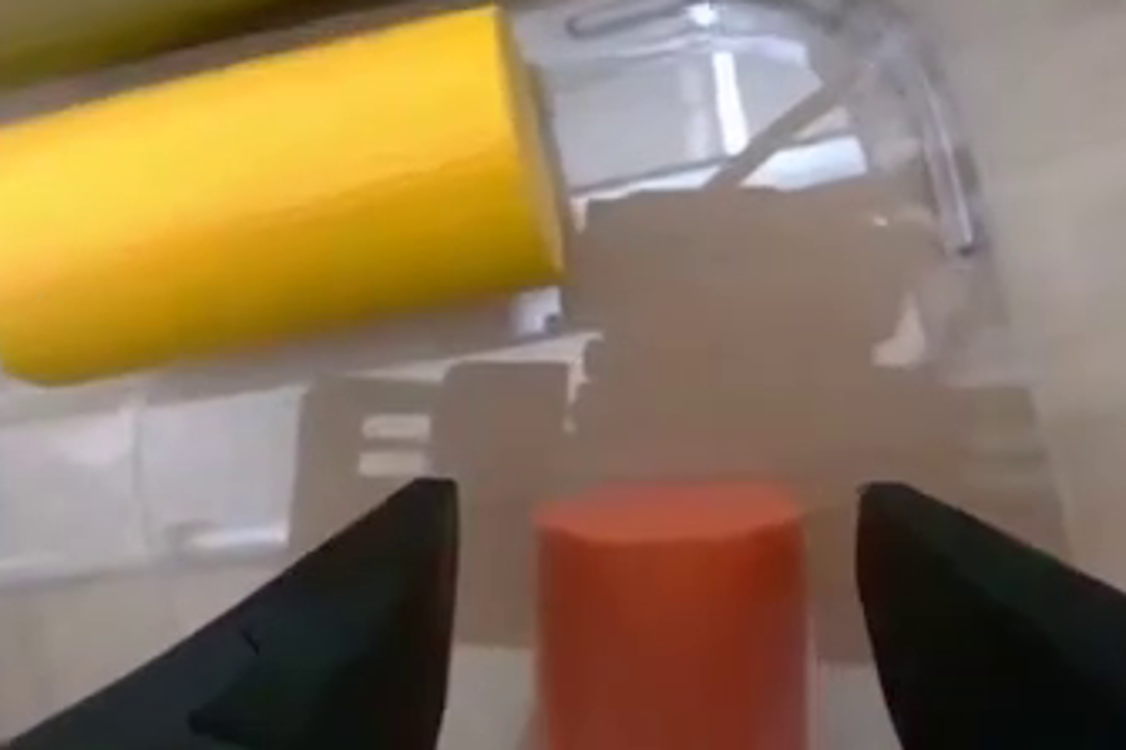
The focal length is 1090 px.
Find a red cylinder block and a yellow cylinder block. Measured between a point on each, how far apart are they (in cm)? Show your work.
Red cylinder block: pixel (673, 721), depth: about 10.2 cm
Yellow cylinder block: pixel (250, 196), depth: about 9.4 cm
Gap across the image: about 6.1 cm
Depth gap = 10.2 - 9.4 = 0.8 cm
Total distance = sqrt(gap across the image^2 + depth gap^2) = sqrt(6.1^2 + 0.8^2) = 6.2 cm
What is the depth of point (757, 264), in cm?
12.3
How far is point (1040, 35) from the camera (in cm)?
11.8
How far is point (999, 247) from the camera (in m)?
0.120
